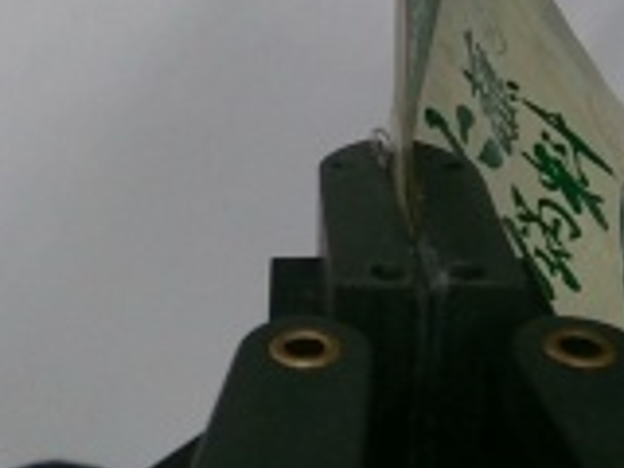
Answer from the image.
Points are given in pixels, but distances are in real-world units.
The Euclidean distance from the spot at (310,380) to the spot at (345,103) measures 8 inches.
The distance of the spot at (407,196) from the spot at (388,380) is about 1 inch.
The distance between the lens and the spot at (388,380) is 3 inches.
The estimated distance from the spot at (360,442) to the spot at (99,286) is 8 inches.
